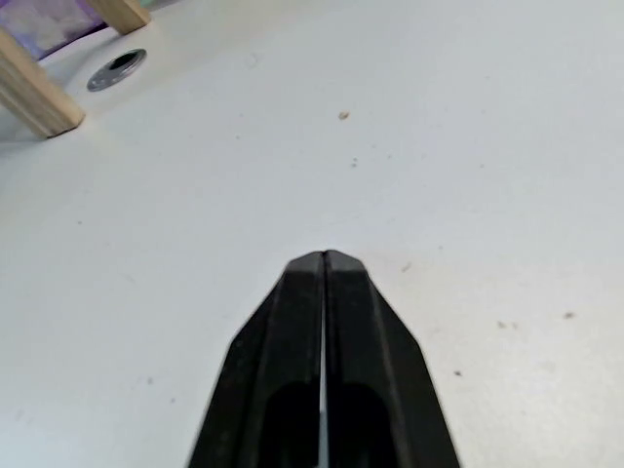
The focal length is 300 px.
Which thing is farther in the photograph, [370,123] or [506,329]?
[370,123]

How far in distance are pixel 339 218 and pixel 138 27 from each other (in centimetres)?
39.6

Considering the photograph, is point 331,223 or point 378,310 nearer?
point 378,310

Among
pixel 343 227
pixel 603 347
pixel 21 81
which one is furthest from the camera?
pixel 21 81

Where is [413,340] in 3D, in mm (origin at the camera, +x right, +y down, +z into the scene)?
(25, 23, 75)

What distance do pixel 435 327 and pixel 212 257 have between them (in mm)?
88

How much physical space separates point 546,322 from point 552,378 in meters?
0.015

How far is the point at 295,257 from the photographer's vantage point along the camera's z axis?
0.108 meters

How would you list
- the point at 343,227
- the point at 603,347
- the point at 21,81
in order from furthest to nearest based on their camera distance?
the point at 21,81
the point at 343,227
the point at 603,347

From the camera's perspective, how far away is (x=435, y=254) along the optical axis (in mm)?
97

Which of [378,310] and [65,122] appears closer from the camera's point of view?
[378,310]

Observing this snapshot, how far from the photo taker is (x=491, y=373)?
0.078 meters

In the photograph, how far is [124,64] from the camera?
0.274 m

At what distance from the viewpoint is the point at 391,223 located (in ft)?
0.349

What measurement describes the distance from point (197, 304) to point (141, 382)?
0.031 metres

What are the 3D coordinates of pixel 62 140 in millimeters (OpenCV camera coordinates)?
(-189, -81, 220)

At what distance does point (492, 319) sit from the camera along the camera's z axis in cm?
8.5

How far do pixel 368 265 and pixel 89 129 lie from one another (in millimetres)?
239

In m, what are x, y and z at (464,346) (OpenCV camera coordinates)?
(0.042, 0.027, 0.083)

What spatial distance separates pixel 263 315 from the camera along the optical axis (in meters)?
0.071

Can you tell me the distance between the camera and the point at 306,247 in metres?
0.109

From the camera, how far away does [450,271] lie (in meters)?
0.094
